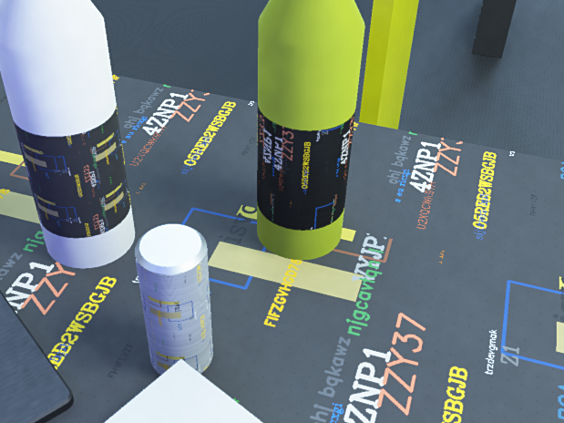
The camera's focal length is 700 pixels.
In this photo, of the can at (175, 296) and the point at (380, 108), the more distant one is the point at (380, 108).
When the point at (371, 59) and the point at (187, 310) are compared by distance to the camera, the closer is the point at (187, 310).
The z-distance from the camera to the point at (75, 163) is 60.3 centimeters.
